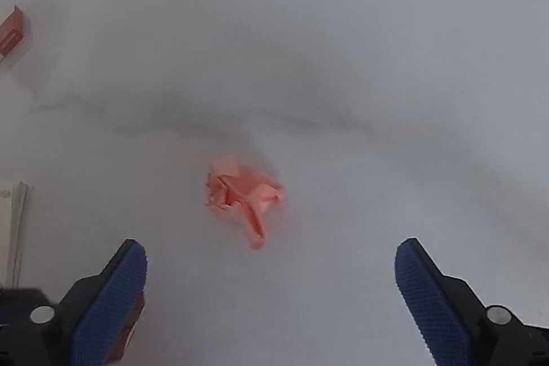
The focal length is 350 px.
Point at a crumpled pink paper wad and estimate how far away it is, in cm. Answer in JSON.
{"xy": [243, 195], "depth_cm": 18.7}
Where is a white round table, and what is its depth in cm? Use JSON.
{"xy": [383, 61], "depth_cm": 20.5}
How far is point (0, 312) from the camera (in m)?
0.108
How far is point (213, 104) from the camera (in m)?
0.224
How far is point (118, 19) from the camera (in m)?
0.291
